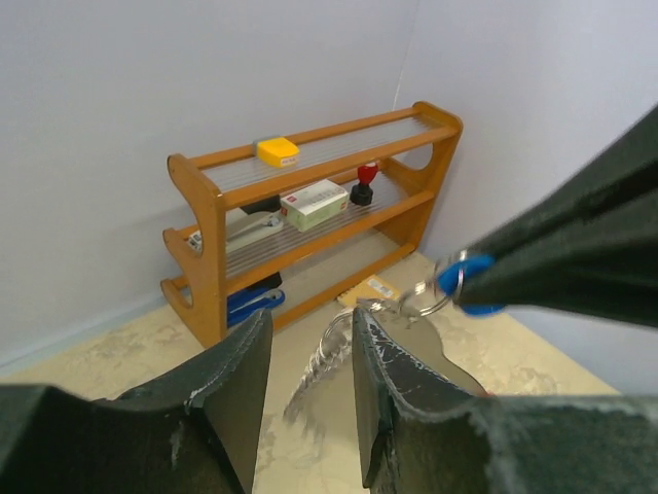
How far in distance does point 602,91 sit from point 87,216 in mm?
760

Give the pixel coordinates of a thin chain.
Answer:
[320, 360]

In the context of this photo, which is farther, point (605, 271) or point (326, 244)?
point (326, 244)

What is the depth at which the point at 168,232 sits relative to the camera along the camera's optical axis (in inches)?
21.98

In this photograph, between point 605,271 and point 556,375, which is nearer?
point 605,271

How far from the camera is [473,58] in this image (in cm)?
70.8

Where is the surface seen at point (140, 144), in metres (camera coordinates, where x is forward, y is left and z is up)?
(0.535, 0.261, 0.142)

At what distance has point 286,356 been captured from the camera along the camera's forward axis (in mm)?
634

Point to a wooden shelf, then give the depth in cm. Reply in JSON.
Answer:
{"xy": [196, 206], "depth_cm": 44.7}

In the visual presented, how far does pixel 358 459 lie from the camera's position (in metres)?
0.527

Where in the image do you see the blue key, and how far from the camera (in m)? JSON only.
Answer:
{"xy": [452, 276], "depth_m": 0.139}

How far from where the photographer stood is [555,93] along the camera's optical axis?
0.633m

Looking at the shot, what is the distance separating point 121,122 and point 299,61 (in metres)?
0.290

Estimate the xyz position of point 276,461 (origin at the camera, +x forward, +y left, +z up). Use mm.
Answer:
(510, 75, -270)

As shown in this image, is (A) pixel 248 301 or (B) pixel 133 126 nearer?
(B) pixel 133 126

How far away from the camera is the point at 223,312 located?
521 mm

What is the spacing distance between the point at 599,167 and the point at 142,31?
513 millimetres

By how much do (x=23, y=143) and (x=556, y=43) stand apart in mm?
739

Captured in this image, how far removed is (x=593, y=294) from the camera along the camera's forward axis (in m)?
0.139

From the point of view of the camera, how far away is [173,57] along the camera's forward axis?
0.501 meters
